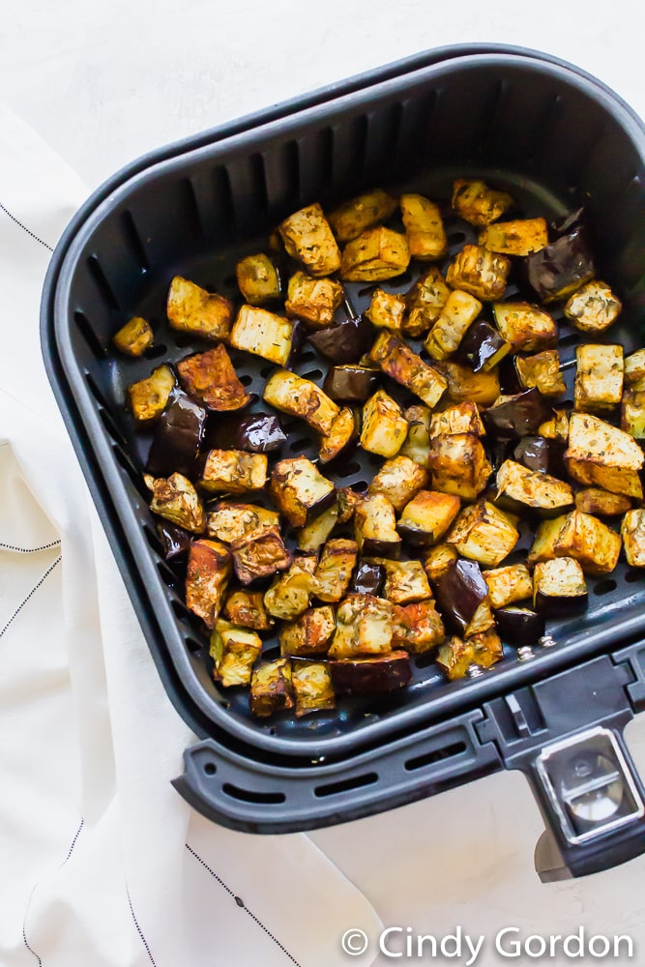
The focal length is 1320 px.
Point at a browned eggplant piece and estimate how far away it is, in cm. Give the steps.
Location: (177, 436)
Opposite edges: (166, 476), (187, 394)
Size in the image = √((187 - 166)² + (476 - 394)²) = 85 px
Real size ≈ 3.1 cm
Depth = focal length × real size / size in the image = 1320 × 3.1 / 85 = 48.1 cm
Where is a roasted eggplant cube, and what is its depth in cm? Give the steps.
Location: (207, 578)
Opposite edges: (206, 626), (210, 541)
Size in the image = √((210 - 206)² + (626 - 541)²) = 85 px
Real size ≈ 3.1 cm
Depth = focal length × real size / size in the image = 1320 × 3.1 / 85 = 48.1 cm
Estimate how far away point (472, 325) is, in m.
0.501
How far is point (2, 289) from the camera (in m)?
0.545
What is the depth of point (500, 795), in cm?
52.0
